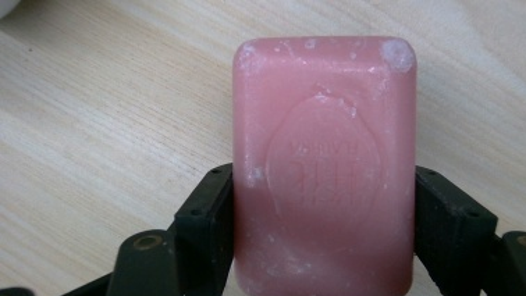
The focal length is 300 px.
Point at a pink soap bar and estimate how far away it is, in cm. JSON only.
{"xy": [324, 88], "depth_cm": 7.9}
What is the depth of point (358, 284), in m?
0.084
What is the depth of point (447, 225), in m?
0.072
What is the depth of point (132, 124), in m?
0.137
